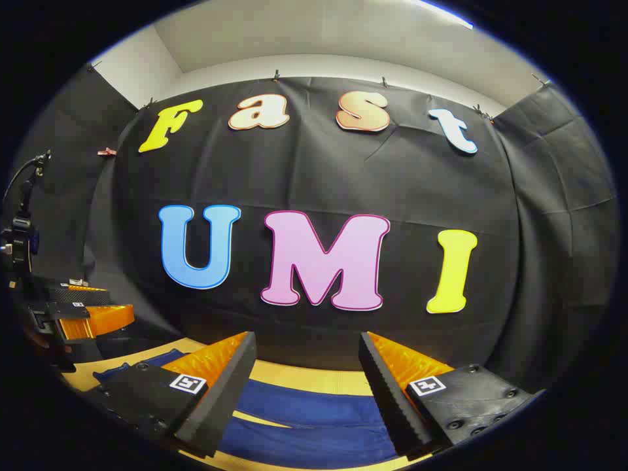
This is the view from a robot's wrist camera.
Operator: Estimate the distance between the camera and the black cloth wall at (313,176).
Options: 23.5 inches | 11.5 inches
Robot: 23.5 inches
Operator: Tell me the distance from the viewpoint to point (424,148).
Options: 59.4 inches | 38.2 inches | 24.5 inches
Robot: 24.5 inches
Operator: Tell me the distance from the viewpoint to point (211,262).
Options: 195.2 inches | 21.5 inches | 44.9 inches | 93.6 inches
Robot: 21.5 inches
Operator: How far do you reckon the black cloth wall at (313,176) is from point (337,96)?
Options: 19.3 inches | 9.9 inches
Robot: 19.3 inches
Operator: How far off is point (337,96) from whoever took this picture?
Options: 15.4 inches | 27.4 inches | 48.6 inches | 8.7 inches
Robot: 27.4 inches
Operator: Camera-to-point (390,144) range?
Options: 24.7 inches | 14.4 inches
Robot: 24.7 inches
Operator: Distance of point (295,157) from the lens?
Options: 24.1 inches | 7.9 inches | 13.8 inches | 42.1 inches
Robot: 24.1 inches
